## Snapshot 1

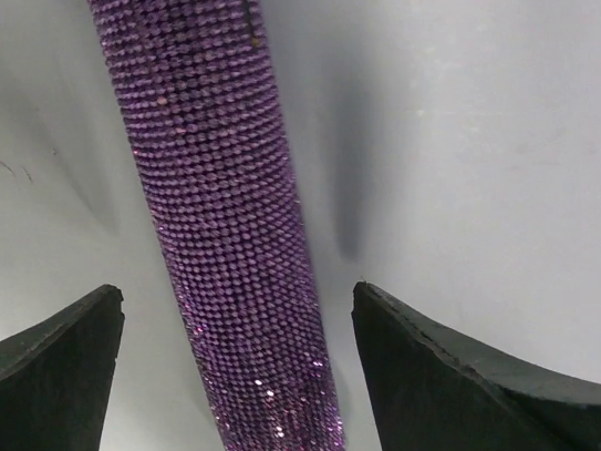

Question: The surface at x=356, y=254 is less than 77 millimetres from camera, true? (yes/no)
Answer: no

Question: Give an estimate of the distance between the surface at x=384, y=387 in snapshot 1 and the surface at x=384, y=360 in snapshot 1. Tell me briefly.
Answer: Roughly 6 millimetres.

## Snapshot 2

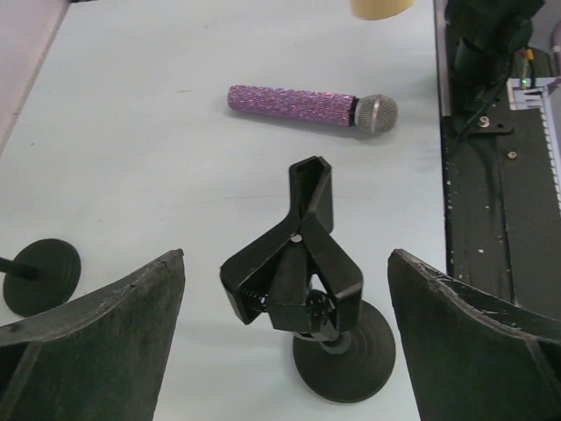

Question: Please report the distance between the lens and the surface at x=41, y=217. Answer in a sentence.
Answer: It's 574 millimetres away.

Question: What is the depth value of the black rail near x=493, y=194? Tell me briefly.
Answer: 436 millimetres from the camera.

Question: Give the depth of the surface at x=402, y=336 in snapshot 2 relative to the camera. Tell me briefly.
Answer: 130 millimetres.

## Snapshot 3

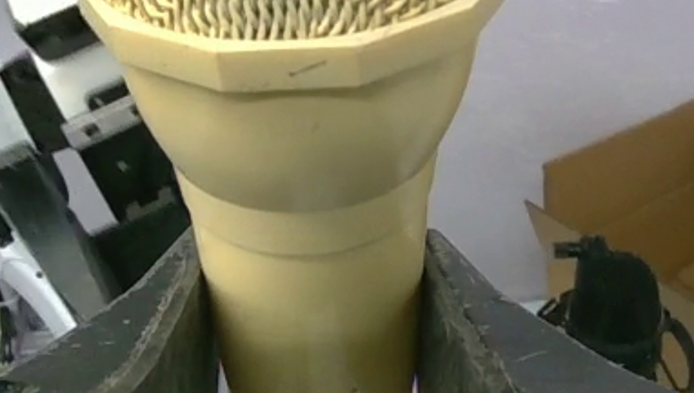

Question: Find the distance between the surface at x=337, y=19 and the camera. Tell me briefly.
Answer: 75 millimetres.

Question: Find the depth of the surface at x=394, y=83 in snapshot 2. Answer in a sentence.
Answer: The camera is 532 millimetres from the surface at x=394, y=83 in snapshot 2.

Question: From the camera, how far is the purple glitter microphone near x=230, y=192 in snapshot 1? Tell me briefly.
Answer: Close to 110 millimetres.

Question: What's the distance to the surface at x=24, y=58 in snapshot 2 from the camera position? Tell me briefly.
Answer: Looks like 717 millimetres.

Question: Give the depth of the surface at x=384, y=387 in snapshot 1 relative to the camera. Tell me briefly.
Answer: Depth: 121 millimetres.

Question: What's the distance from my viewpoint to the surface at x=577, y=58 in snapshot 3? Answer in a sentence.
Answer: Its depth is about 816 millimetres.

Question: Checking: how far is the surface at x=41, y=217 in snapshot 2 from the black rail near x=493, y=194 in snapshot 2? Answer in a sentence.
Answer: It comes to 628 millimetres.

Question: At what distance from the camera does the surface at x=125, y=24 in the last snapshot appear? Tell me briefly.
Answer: Approximately 78 millimetres.

